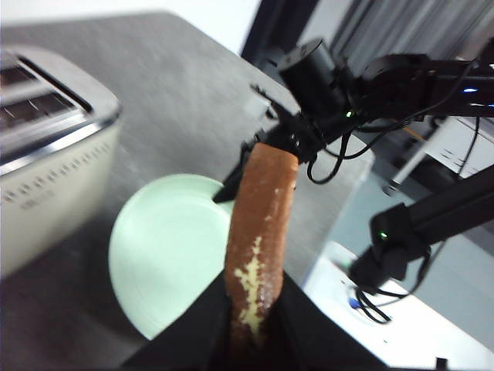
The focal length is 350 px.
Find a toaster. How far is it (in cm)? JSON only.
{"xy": [46, 171], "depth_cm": 31.6}
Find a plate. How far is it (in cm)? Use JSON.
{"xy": [166, 256], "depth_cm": 41.4}
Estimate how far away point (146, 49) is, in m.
0.89
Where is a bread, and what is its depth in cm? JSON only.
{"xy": [258, 224], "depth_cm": 8.4}
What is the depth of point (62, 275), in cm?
41.6
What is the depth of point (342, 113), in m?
0.39
